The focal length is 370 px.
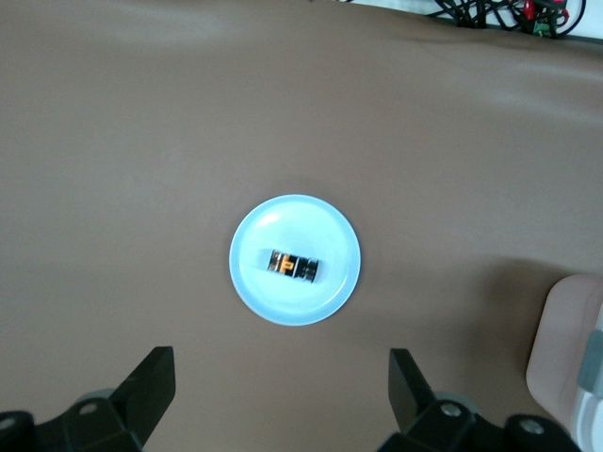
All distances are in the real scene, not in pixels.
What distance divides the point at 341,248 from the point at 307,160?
5.41 inches

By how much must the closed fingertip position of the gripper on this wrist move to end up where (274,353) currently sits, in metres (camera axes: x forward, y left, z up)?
(0.372, 0.034, -0.119)

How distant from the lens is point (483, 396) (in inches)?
20.83

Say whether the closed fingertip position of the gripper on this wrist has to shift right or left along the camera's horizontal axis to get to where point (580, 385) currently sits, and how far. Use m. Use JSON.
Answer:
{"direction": "right", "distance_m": 0.303}

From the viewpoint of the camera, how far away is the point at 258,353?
53.6 cm

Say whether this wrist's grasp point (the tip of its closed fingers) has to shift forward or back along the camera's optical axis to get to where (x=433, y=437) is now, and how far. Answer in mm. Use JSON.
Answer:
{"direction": "back", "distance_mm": 73}

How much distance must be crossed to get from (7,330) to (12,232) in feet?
0.483

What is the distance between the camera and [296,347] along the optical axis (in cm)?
53.5

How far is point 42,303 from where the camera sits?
0.543 m

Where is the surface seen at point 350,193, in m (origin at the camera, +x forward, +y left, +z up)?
(0.536, -0.067, 0.054)

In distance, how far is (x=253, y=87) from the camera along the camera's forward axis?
0.539 m

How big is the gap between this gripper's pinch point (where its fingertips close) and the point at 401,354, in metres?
0.056

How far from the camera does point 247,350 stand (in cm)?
53.7

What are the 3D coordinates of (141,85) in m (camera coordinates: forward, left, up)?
(0.543, 0.243, 0.217)

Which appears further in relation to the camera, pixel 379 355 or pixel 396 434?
pixel 379 355

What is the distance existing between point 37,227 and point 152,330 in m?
0.234

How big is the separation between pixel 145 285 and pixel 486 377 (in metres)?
0.519

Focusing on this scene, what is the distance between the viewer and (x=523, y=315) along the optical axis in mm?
529

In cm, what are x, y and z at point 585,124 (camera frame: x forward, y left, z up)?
(52.9, -41.1, 15.4)

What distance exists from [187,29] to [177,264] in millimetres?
351

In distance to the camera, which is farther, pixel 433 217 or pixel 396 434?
pixel 433 217

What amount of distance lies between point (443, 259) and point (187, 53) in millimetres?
487

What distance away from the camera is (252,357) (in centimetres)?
53.6

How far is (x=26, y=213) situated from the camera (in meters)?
0.545

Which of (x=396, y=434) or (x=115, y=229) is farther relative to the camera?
(x=115, y=229)
